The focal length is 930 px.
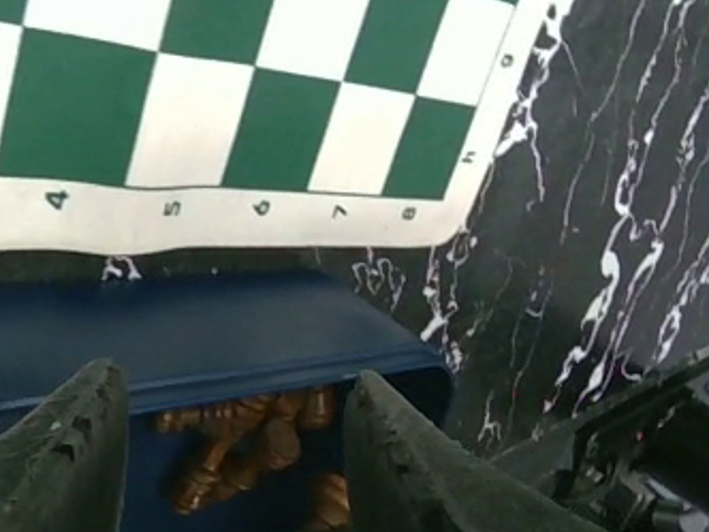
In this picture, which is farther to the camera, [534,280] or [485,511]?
[534,280]

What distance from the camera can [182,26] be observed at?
0.778 ft

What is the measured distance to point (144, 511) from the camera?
316 millimetres

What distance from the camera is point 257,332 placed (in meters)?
0.26

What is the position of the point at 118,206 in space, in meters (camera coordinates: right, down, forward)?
(-0.065, -0.016, 0.248)

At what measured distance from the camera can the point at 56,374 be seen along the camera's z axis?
20.4 cm

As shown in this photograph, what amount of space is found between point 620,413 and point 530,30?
0.32 m

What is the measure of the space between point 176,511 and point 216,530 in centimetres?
4.0

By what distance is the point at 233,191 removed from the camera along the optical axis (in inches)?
10.93

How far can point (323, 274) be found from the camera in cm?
32.0

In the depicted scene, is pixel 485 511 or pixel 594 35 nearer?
pixel 485 511

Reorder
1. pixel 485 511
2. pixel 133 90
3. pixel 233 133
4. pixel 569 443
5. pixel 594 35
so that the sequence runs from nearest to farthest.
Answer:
1. pixel 485 511
2. pixel 133 90
3. pixel 233 133
4. pixel 594 35
5. pixel 569 443

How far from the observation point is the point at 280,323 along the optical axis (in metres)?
0.27

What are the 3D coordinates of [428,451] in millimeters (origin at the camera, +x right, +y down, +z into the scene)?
(8, 20, 103)

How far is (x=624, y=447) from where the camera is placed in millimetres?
613

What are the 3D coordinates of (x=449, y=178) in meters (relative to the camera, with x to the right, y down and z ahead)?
(0.034, -0.033, 0.353)

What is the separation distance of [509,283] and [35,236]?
246 millimetres

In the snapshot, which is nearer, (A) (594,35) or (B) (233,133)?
(B) (233,133)

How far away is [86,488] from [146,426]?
0.647ft

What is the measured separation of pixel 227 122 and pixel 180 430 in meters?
0.11

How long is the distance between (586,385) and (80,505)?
47.6cm

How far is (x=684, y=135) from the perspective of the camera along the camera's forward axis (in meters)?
0.48

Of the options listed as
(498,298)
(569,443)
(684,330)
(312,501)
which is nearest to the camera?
(312,501)
